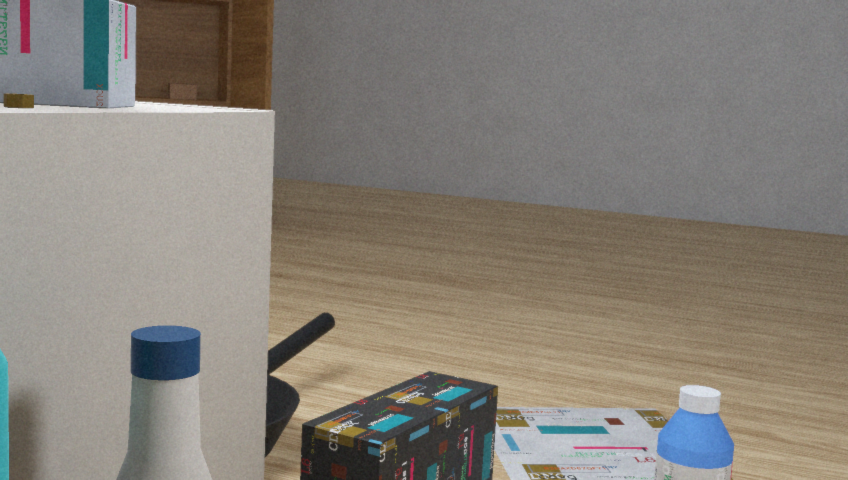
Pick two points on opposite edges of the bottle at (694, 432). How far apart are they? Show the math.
Real size ≈ 5.0 cm
Edges: (659, 432), (727, 432)
Apparent size = 727 - 659 = 68 px
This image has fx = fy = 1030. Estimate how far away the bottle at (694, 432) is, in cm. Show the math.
Distance = focal length * real size / apparent size = 1030 * 5.0 / 68 = 75.7 cm
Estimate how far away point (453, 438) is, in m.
0.798
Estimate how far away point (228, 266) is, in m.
0.629
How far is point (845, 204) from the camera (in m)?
2.806
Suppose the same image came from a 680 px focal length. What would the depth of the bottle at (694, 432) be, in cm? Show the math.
Distance = focal length * real size / apparent size = 680 * 5.0 / 68 = 50.0 cm
